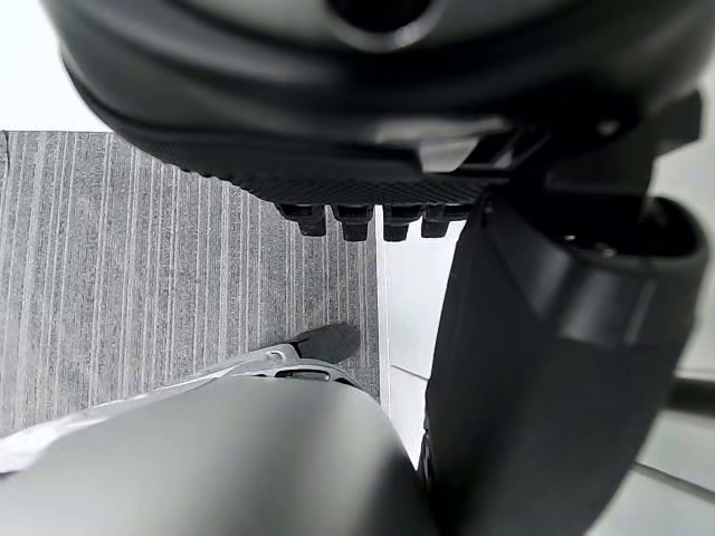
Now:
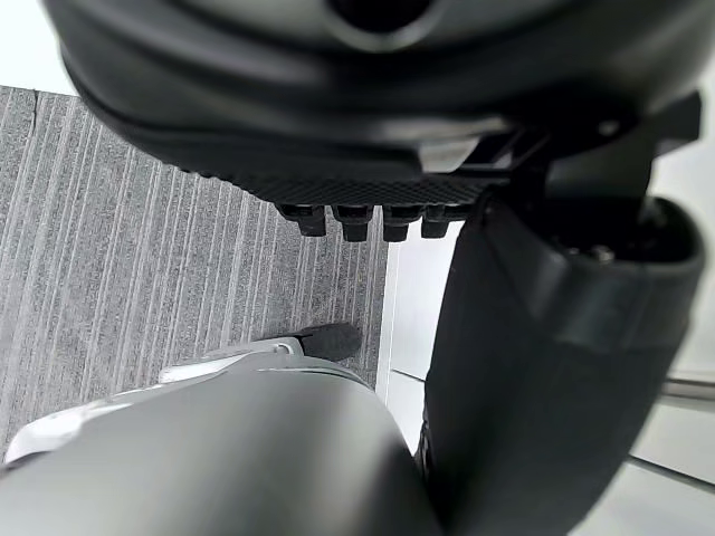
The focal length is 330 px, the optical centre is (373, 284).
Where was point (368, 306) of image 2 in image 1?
[362, 303]
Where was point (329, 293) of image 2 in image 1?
[321, 294]
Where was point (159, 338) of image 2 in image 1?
[157, 361]
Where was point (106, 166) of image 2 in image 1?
[83, 197]
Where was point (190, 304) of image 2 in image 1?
[183, 323]
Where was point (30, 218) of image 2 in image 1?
[17, 258]
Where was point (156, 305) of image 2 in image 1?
[150, 328]
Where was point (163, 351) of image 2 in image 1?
[163, 373]
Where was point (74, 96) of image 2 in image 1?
[43, 131]
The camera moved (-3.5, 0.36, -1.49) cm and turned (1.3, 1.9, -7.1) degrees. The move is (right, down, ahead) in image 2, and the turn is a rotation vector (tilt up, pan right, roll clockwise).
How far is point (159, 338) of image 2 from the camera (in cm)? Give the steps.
Match in image 1: (157, 361)
Lens distortion: small
Corrected for the turn = (157, 361) rotated by (-1.3, -1.9, 7.1) degrees = (131, 342)
Disparity in x = 131 - 159 = -28 px
Pixels from centre = 131 - 373 = -242 px
Depth = (focal length × move right - pixels from centre × move ahead) / disparity = (330 × (-3.5) - (-242) × (-1.49)) / (-28) = (-1155 - 360.58) / (-28) = -1515.58 / (-28) = 54.1 cm
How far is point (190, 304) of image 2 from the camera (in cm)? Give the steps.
Match in image 1: (183, 323)
Lens distortion: small
Corrected for the turn = (183, 323) rotated by (-1.3, -1.9, 7.1) degrees = (164, 306)
Disparity in x = 164 - 190 = -26 px
Pixels from centre = 164 - 373 = -209 px
Depth = (focal length × move right - pixels from centre × move ahead) / disparity = (330 × (-3.5) - (-209) × (-1.49)) / (-26) = (-1155 - 311.41) / (-26) = -1466.41 / (-26) = 56.4 cm
